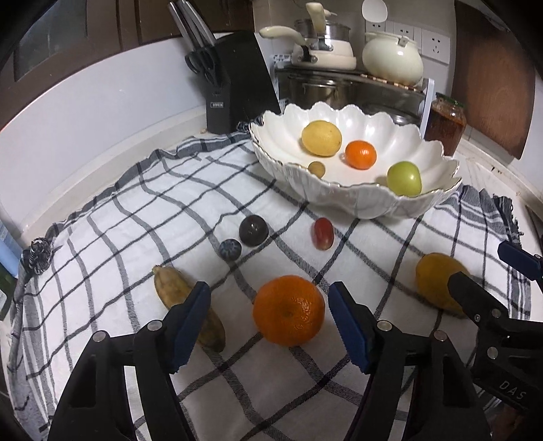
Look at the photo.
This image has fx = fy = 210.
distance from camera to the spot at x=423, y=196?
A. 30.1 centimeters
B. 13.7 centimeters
B. 13.7 centimeters
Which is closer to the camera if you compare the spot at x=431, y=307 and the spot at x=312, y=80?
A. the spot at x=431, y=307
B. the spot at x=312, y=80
A. the spot at x=431, y=307
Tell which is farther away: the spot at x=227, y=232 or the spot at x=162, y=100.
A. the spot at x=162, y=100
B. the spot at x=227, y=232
A. the spot at x=162, y=100
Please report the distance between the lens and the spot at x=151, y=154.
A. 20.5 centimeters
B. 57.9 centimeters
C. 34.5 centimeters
C. 34.5 centimeters
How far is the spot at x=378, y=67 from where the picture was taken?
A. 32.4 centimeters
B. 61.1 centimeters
A. 32.4 centimeters
